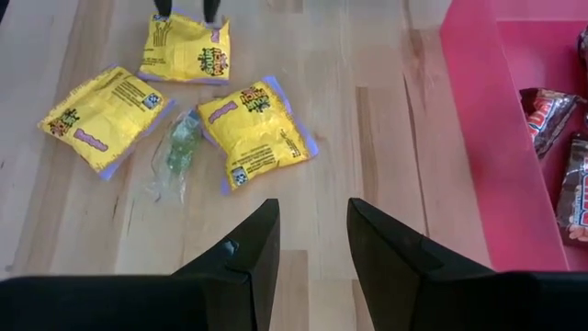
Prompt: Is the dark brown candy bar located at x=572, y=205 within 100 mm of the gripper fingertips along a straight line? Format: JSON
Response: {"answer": false}

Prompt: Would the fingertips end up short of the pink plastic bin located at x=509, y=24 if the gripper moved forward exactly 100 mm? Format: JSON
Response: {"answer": true}

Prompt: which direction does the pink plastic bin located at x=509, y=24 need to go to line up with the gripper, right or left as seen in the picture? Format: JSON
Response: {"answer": "left"}

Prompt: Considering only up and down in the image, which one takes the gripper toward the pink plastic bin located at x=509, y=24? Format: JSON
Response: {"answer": "up"}

